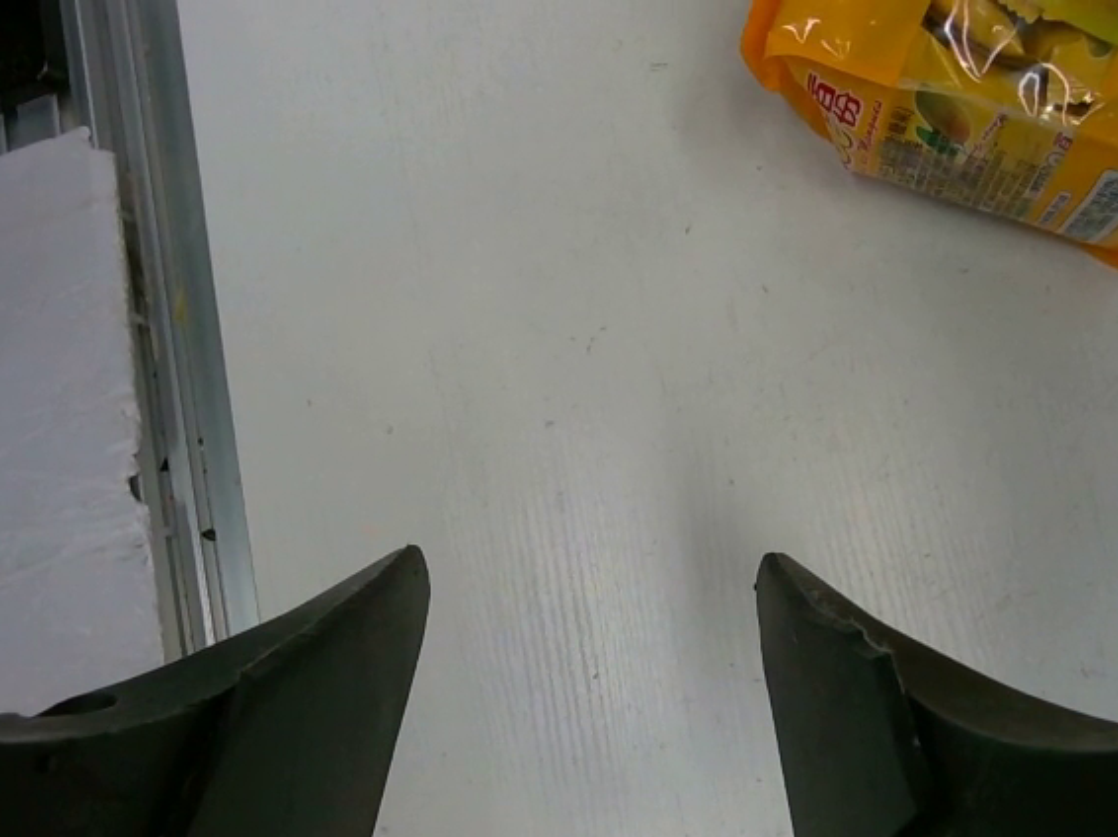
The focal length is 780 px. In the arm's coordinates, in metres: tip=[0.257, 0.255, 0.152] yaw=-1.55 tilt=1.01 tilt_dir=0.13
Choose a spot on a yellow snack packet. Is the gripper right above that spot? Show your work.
Yellow snack packet: pixel (1085, 119)
Spot straight below the gripper: (667, 573)
Offset right in the image ≈ 0.119 m
Offset up in the image ≈ 0.120 m
Image right, in the arm's axes = (cos(yaw), sin(yaw)) = (cos(-1.55), sin(-1.55)) = (0.021, -1.000)
Image up, in the arm's axes = (-sin(yaw), cos(yaw)) = (1.000, 0.021)
Move = offset right * image right + offset up * image up = 0.119 * (0.021, -1.000) + 0.120 * (1.000, 0.021) = (0.122, -0.116) m
Target = tip + move = (0.257, 0.255) + (0.122, -0.116) = (0.379, 0.139) m
Distance to move = sqrt(0.122^2 + (-0.116)^2) = 0.168 m
Lined up (within 0.02 m)? 0.168 >= 0.02, so no
